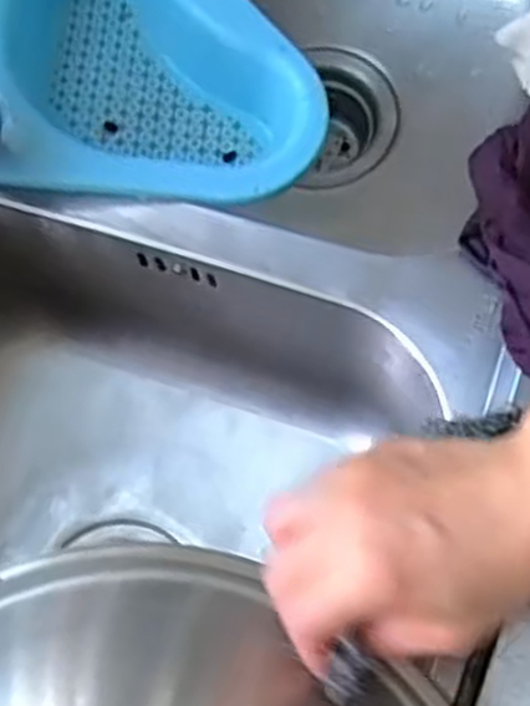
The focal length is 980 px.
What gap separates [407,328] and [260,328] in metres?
0.149

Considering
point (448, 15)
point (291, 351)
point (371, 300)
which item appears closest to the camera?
point (371, 300)

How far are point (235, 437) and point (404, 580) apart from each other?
1.048ft

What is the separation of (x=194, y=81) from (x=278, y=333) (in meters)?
0.158

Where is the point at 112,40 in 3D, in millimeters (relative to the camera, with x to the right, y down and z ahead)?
(-91, -186, 590)

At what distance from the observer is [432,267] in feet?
1.601

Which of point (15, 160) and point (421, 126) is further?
point (421, 126)

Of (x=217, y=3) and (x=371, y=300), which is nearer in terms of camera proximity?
(x=371, y=300)

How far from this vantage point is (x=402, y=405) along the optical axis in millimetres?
589

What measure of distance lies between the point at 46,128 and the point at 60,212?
0.140 ft

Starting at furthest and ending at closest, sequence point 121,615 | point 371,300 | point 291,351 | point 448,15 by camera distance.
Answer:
1. point 448,15
2. point 291,351
3. point 371,300
4. point 121,615

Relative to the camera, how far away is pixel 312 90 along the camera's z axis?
0.528 meters

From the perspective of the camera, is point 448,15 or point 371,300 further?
point 448,15

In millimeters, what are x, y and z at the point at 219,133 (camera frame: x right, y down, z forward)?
(-26, -128, 577)

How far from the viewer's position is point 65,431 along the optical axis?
66.4cm

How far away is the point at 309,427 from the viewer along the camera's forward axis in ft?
2.064

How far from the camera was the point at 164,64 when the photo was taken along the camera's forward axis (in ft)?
1.928

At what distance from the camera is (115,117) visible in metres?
0.575

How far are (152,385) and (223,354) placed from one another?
0.186 ft

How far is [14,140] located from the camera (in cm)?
50.8

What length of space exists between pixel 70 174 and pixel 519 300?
0.775 feet

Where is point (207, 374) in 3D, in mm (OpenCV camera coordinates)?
(-38, 14, 641)

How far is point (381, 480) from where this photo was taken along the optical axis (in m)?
0.360
